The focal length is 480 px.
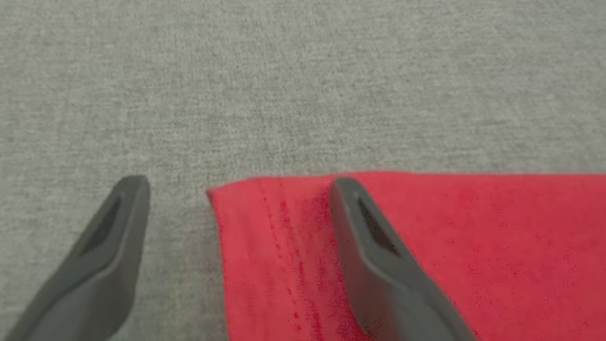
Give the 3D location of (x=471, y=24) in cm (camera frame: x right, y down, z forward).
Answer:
(6.2, -5.4, 17.8)

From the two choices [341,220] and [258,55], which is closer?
[341,220]

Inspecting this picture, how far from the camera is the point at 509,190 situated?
0.127 m

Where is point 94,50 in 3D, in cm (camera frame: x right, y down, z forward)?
(-7.1, -4.1, 15.5)

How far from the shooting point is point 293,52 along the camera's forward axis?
16.2cm

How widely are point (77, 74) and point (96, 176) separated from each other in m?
0.045

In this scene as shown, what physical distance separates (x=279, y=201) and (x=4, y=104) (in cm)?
9.4

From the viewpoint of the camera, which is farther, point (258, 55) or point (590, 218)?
point (258, 55)

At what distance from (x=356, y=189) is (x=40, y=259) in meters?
0.076

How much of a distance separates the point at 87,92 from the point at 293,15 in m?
0.079

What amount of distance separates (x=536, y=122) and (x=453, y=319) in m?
0.098

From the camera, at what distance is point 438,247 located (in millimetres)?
116

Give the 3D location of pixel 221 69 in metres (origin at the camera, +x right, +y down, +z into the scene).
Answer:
(-0.026, -0.034, 0.154)

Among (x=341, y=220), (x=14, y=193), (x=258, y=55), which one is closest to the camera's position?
(x=341, y=220)

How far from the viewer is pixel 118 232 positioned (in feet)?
0.270

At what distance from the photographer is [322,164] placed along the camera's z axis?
13.3 centimetres

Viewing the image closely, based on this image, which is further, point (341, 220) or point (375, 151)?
point (375, 151)

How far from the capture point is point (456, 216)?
0.121m

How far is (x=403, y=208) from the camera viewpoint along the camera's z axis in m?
0.121

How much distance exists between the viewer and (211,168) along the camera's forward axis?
0.129m

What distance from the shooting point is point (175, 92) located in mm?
146

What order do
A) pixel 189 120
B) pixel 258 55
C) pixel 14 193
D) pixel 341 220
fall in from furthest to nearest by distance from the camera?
pixel 258 55
pixel 189 120
pixel 14 193
pixel 341 220

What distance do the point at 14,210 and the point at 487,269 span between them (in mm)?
117
